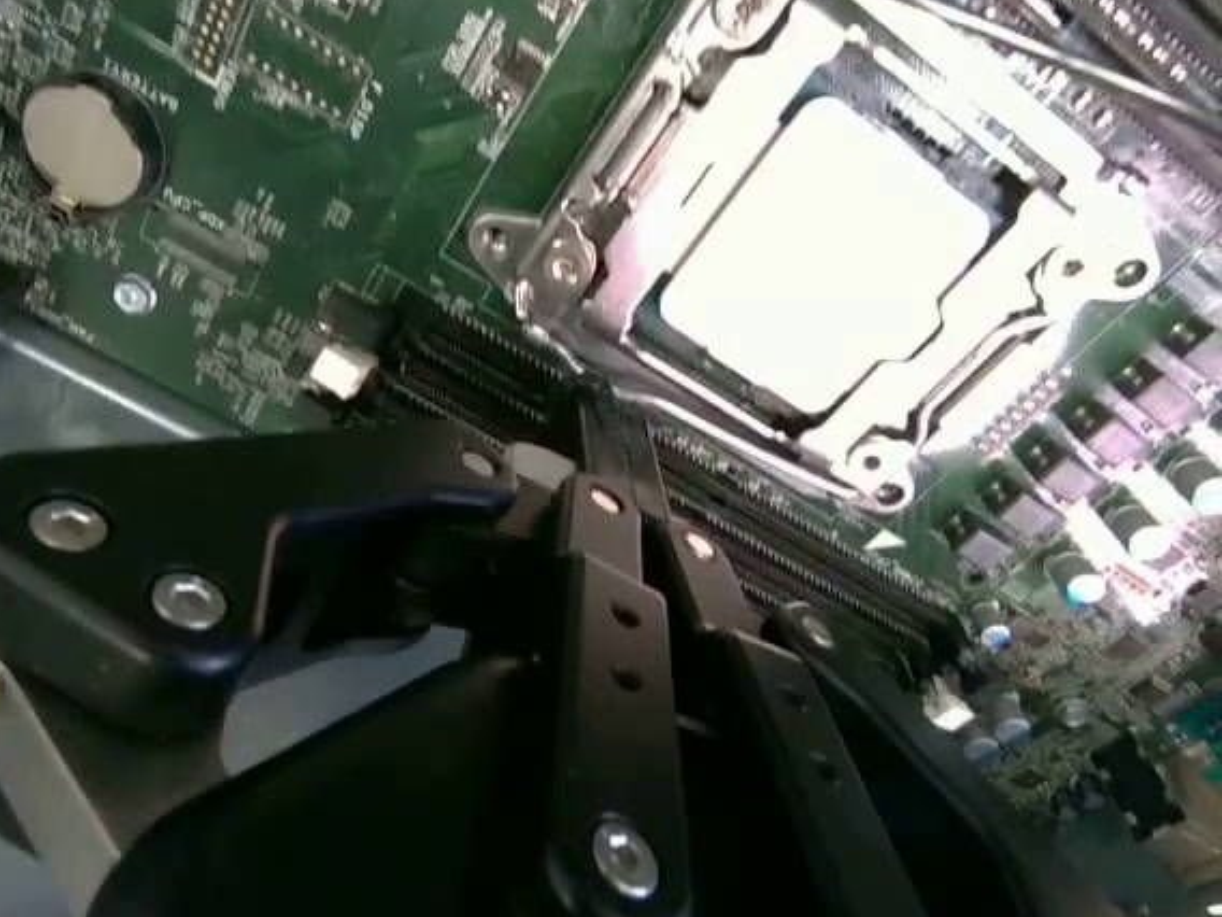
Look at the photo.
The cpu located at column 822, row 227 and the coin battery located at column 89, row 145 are 12 centimeters apart.
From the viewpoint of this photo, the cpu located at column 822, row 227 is 14 centimeters away.
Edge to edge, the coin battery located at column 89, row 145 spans 2 centimeters.
